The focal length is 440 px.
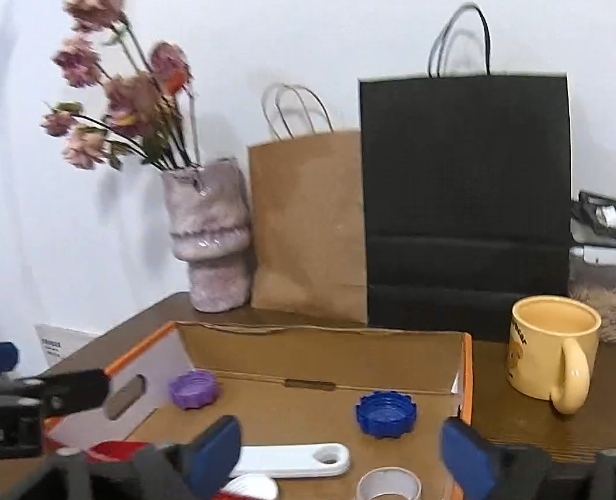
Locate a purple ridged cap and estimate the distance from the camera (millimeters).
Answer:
[192,388], 425 millimeters

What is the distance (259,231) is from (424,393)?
1.259 ft

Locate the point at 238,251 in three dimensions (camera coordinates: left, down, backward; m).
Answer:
(0.111, 0.001, -0.692)

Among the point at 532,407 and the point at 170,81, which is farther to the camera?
the point at 170,81

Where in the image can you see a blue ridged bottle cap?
[386,413]

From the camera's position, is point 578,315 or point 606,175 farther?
point 606,175

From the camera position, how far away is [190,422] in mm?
399

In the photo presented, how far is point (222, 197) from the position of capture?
0.65m

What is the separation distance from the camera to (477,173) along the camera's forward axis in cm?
45.9

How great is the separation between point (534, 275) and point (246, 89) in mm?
515

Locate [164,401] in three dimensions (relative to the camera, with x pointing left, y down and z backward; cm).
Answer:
(16.0, 16.0, -43.6)

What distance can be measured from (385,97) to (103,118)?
1.517ft

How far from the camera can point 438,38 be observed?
1.727 ft

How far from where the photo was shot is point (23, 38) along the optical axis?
0.92 meters

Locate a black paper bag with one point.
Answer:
(467, 198)

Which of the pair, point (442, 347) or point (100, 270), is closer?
point (442, 347)

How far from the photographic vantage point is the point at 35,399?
0.440 ft

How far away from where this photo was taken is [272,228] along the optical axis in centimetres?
66.2

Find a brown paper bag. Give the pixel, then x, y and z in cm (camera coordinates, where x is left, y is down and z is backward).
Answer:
[309, 226], at (-0.1, -3.3, -61.7)

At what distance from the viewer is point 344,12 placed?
1.893ft

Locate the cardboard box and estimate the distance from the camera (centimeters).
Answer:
(317, 361), 43.1 centimeters

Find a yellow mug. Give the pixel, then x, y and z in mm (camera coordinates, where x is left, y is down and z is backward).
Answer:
(554,353), at (-222, 87, -339)

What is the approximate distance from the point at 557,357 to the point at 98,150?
0.66 meters
